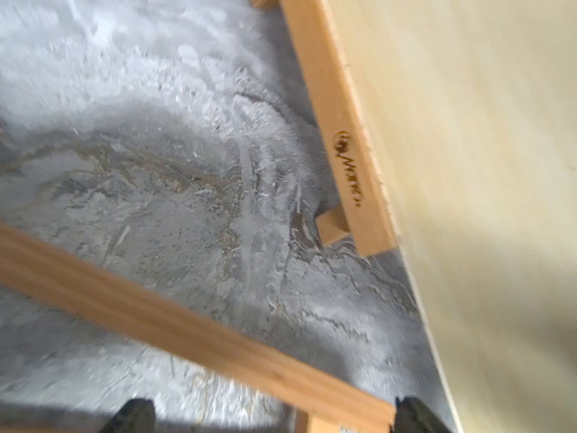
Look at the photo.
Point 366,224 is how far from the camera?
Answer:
192 millimeters
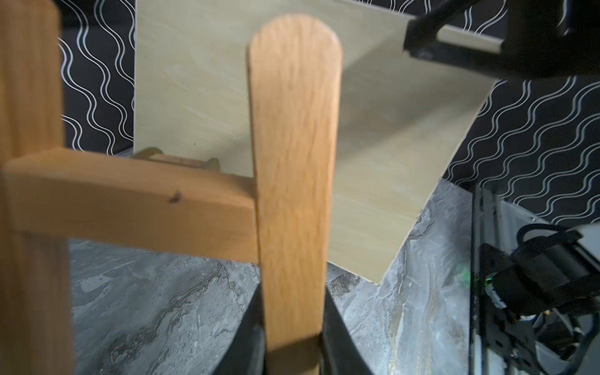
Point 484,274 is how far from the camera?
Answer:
391 millimeters
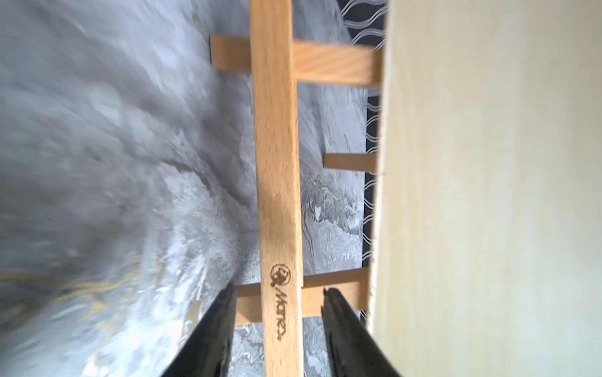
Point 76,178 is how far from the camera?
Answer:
83 millimeters
